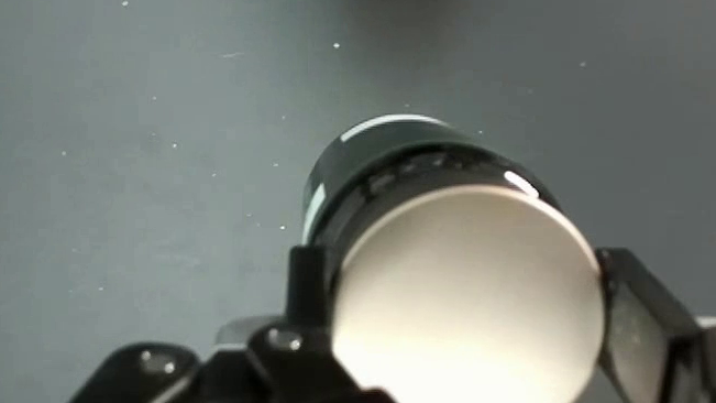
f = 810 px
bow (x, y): Not in the image.
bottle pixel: column 467, row 291
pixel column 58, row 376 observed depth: 51.2 centimeters.
